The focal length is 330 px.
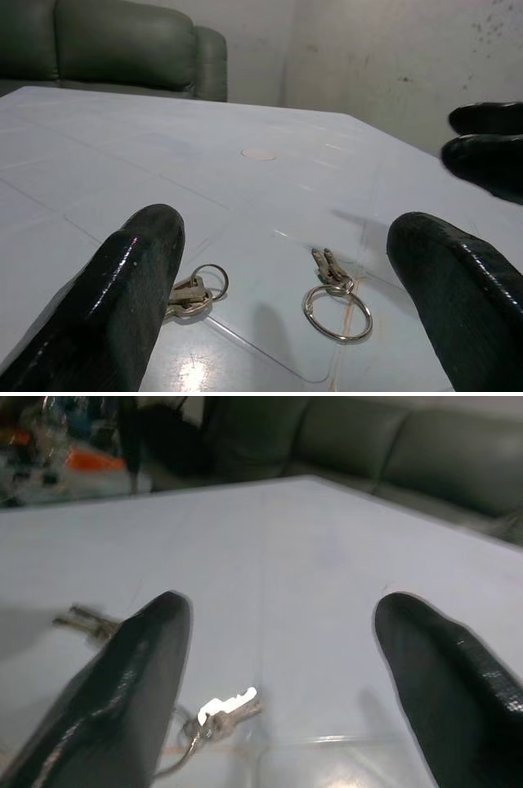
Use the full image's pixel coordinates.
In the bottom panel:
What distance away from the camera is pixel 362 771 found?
0.611 feet

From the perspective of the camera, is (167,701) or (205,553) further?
(205,553)

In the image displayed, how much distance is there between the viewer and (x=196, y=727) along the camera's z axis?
190mm

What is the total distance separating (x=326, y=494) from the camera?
0.836m

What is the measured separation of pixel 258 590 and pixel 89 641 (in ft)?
0.522

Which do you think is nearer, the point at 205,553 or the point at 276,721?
the point at 276,721

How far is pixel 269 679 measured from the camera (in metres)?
0.233

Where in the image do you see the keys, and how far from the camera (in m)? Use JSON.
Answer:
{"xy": [219, 716], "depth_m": 0.199}

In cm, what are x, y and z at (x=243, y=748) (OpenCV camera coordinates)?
(-0.9, 9.0, 18.5)

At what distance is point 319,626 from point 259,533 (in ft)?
0.653

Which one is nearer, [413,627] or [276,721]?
[413,627]

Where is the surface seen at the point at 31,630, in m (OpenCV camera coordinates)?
(-0.157, 0.031, 0.230)

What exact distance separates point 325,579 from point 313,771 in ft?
0.751

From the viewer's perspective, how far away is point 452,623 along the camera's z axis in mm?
77

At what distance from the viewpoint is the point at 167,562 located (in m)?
0.346

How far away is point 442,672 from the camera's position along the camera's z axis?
0.229 ft

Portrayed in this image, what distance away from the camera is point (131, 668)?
6.1cm

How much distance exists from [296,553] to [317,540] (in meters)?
0.067
